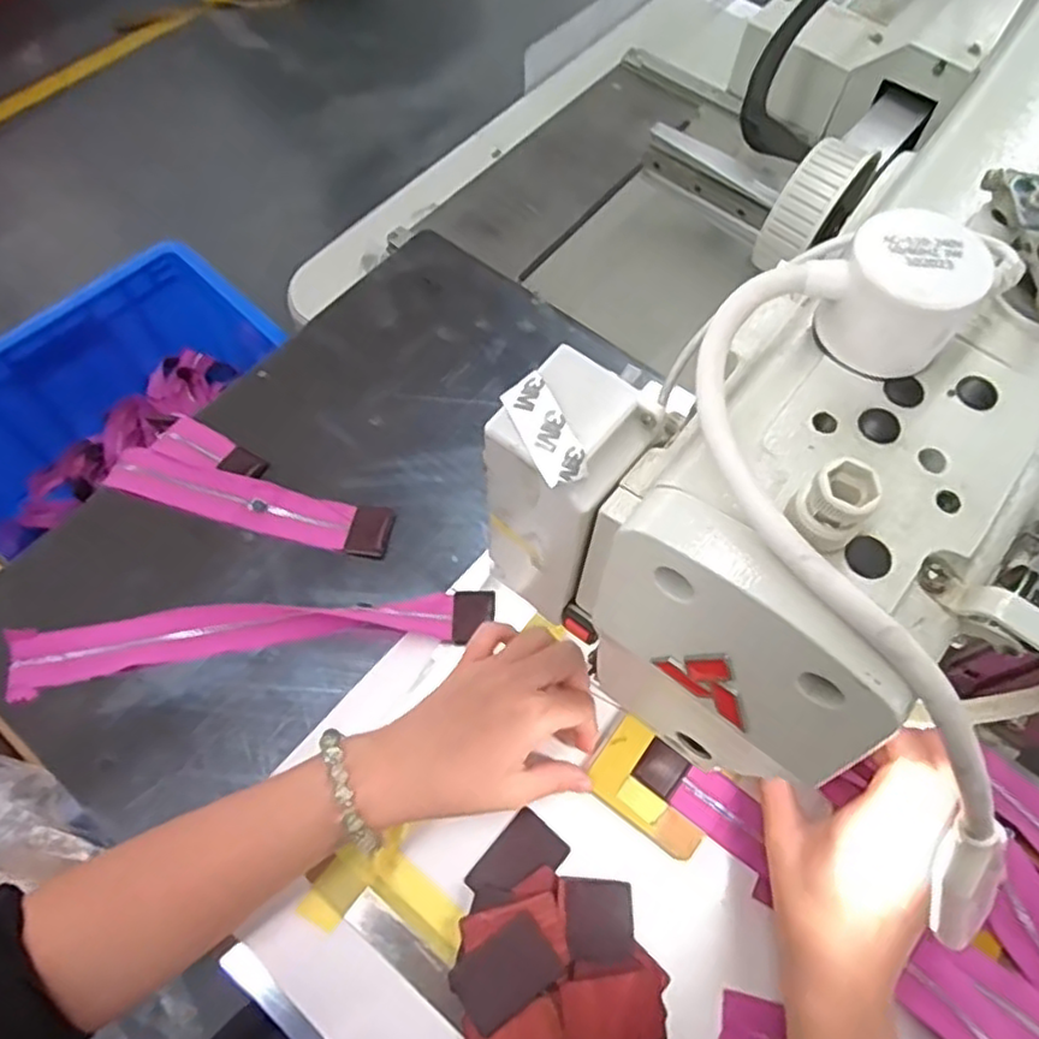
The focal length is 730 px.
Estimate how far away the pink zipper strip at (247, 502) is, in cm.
49.4
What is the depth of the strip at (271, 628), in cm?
45.7
